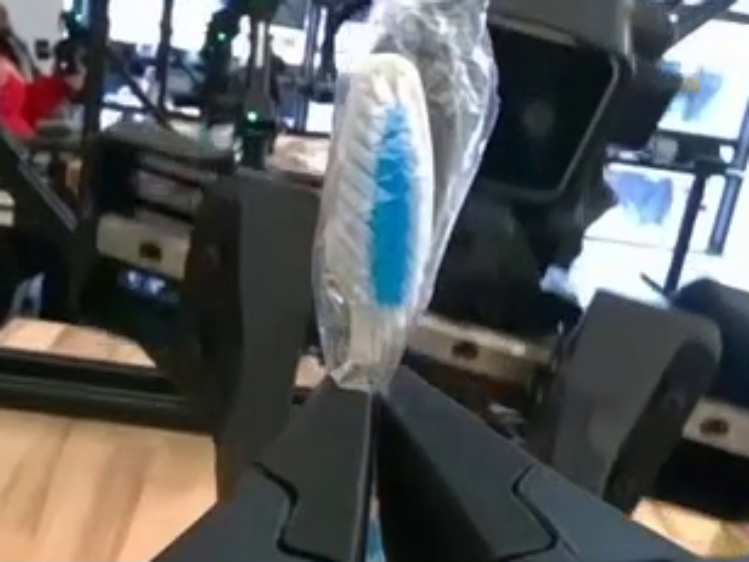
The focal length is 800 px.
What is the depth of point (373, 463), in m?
0.087
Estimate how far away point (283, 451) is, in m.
0.078
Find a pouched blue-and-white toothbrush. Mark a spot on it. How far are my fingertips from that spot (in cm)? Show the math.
Where the fingertips would meet: at (384, 403), depth ≈ 10.9 cm
Pouched blue-and-white toothbrush: at (378, 183), depth ≈ 10.7 cm
Forward = object depth − fingertip depth = 10.7 − 10.9 = -0.2 cm
Right of the fingertips ≈ -0.1 cm
Down from the fingertips ≈ -3.0 cm
Straight-line distance = √(forward² + right² + down²) = √((-0.2)² + (-0.1)² + (-3.0)²) = 3.0 cm
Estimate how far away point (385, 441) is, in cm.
9.1
